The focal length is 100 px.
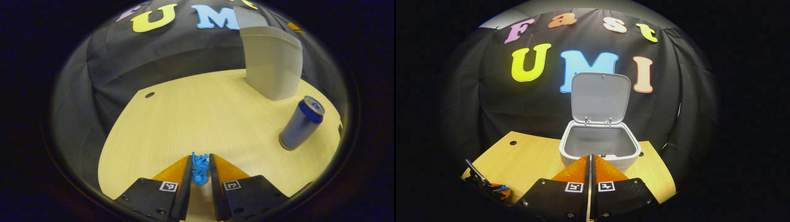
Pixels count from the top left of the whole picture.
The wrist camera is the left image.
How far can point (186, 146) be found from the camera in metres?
0.207

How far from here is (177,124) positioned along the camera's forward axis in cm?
26.6

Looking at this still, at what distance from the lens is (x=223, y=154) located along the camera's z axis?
0.584 ft

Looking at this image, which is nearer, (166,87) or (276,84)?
(276,84)

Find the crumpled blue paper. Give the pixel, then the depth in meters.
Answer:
(200,169), 0.119 meters

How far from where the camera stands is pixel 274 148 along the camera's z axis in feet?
0.509

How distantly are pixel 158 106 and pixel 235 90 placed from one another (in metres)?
0.307

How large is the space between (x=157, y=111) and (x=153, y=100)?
0.392 ft

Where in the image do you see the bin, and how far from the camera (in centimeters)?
(272,66), 20.9 centimeters

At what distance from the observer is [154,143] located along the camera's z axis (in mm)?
224

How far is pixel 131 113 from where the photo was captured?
36.2cm

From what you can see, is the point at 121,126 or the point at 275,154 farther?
the point at 121,126

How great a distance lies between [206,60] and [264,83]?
421mm

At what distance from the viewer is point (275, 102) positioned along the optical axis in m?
0.264

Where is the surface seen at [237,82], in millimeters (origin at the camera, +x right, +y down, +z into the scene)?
(189, -168, 417)

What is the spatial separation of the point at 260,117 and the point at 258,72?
0.205 m

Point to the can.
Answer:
(301, 123)

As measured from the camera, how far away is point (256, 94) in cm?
31.9

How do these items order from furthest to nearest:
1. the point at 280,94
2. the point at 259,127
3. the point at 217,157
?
the point at 280,94
the point at 259,127
the point at 217,157

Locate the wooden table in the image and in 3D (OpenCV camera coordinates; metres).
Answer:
(191,117), at (-0.019, 0.012, 0.281)

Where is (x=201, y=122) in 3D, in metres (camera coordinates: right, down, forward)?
(0.011, 0.026, 0.258)
